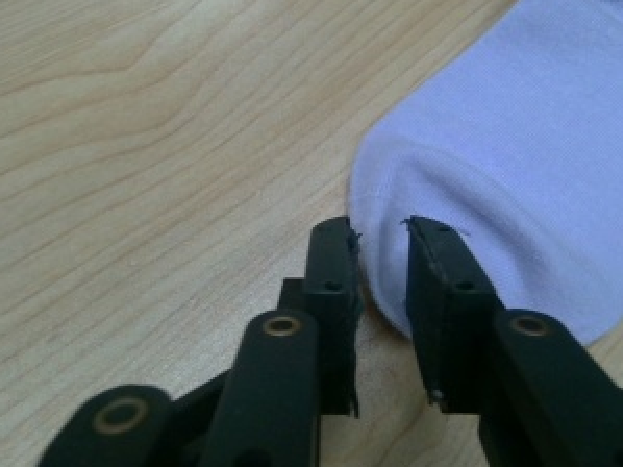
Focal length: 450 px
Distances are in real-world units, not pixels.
| range point (511, 345) to point (80, 290) | 3.8in. |
| point (319, 197) → point (101, 203) length | 2.3in. |
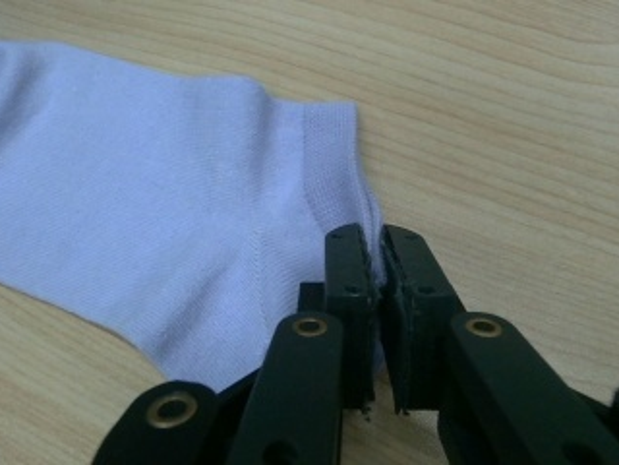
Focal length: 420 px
| range point (29, 237) to point (353, 363) | 4.1in. |
| point (124, 347) → point (447, 43) length | 5.5in. |
